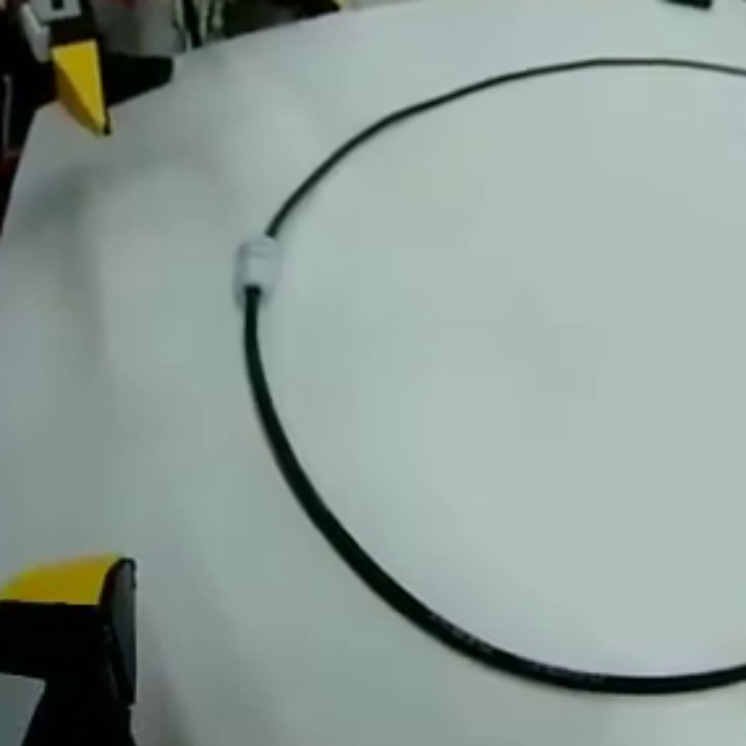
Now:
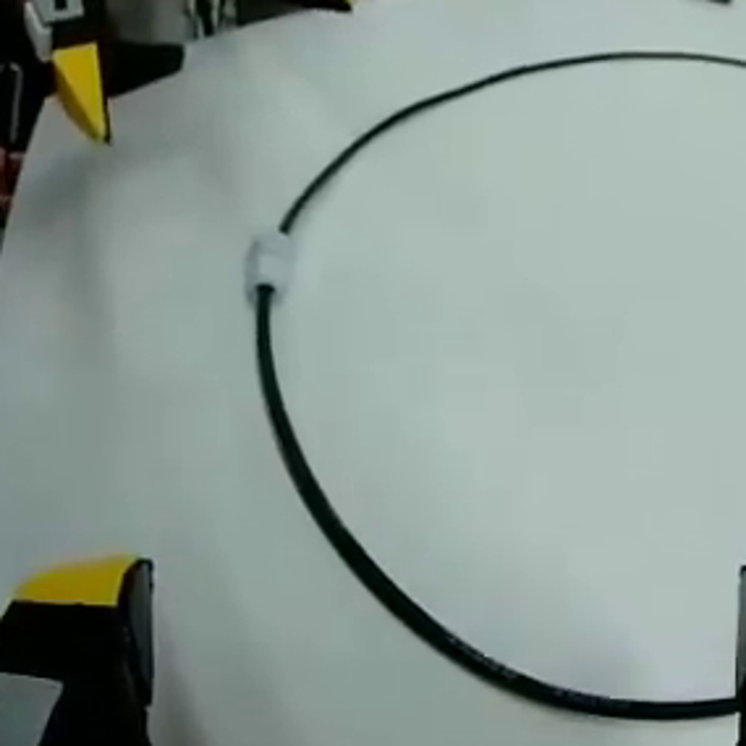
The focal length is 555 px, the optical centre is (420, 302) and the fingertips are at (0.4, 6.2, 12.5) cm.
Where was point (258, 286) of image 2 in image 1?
[246, 288]
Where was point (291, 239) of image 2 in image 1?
[278, 242]
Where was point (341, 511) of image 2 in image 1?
[333, 505]
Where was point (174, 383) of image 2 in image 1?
[165, 384]
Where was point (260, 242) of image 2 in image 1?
[247, 245]
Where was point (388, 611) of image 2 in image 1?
[382, 599]
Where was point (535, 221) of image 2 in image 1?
[516, 222]
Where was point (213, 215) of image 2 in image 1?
[202, 221]
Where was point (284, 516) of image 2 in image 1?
[274, 513]
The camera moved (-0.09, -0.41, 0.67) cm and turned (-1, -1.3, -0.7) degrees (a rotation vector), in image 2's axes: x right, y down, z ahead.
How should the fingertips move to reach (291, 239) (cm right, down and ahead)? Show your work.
Match in image 1: (278, 242)
Lens distortion: small
Without the rotation = (278, 242) rotated by (1, 1.3, 0.7) degrees = (292, 231)
Parallax in y = 231 - 239 = -8 px, too small to triangulate
Estimated depth: about 28.2 cm
Right of the camera: about -6.7 cm
Down from the camera: about -3.3 cm
Offset = (right, down, depth) - fingertips = (-6.7, -3.3, 28.2) - (0.4, 6.2, 12.5) = (-7.1, -9.5, 15.7) cm
Between the fingers? no
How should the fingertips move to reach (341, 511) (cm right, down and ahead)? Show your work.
Match in image 1: (333, 505)
Lens distortion: small
Without the rotation = (333, 505) rotated by (1, 1.3, 0.7) degrees = (344, 492)
Parallax in y = 492 - 511 = -19 px
Pixels from centre = 492 - 302 = 190 px
Depth = (focal length * move down - pixels from centre * move ahead) / parallax = (555 * (-0.41) - 190 * 0.67) / (-19) = (-227.55 - 127.3) / (-19) = -354.85 / (-19) = 18.7 cm
Right of the camera: about -2.8 cm
Down from the camera: about 7.5 cm
Offset = (right, down, depth) - fingertips = (-2.8, 7.5, 18.7) - (0.4, 6.2, 12.5) = (-3.2, 1.3, 6.2) cm
Between the fingers? no
